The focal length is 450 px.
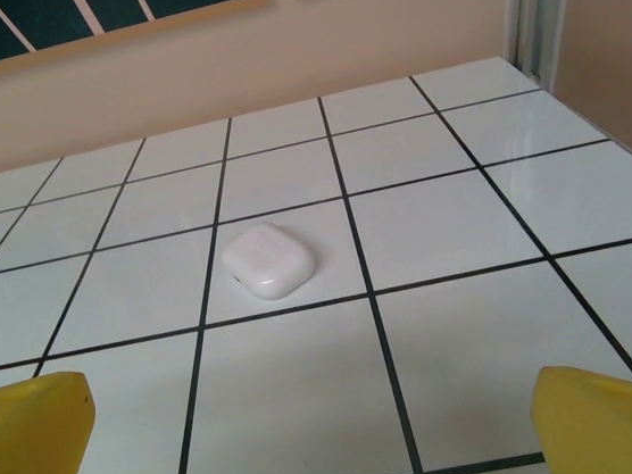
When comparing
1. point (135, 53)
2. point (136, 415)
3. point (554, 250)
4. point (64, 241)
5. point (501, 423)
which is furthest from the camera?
point (135, 53)

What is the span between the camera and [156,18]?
437mm

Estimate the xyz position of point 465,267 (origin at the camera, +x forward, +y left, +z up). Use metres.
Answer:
(0.257, -0.085, -0.017)

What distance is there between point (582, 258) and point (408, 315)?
0.100 m

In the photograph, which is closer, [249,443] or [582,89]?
[249,443]

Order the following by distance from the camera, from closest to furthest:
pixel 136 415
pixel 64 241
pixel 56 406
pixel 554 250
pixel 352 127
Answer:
pixel 56 406 < pixel 136 415 < pixel 554 250 < pixel 64 241 < pixel 352 127

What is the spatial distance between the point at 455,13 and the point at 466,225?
0.297 metres

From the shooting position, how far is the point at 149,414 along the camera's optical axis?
0.726 ft

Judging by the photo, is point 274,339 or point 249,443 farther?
point 274,339

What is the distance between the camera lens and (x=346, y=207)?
1.060 feet

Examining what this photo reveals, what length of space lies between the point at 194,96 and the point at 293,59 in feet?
0.380

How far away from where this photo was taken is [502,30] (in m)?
0.484

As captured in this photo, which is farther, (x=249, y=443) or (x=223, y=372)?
(x=223, y=372)

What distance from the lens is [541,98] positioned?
0.389 m

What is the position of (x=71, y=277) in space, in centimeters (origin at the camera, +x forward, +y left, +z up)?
(32.2, 17.9, -3.0)

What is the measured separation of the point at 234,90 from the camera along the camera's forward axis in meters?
0.490

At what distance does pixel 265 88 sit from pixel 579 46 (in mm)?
314

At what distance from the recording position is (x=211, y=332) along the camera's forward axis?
0.837ft

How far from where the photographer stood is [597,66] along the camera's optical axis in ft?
1.340

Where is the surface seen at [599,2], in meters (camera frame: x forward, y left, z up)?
(0.388, -0.245, 0.202)

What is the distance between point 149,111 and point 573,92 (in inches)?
17.61

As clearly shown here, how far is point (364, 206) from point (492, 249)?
0.093 meters

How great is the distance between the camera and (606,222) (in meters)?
0.262
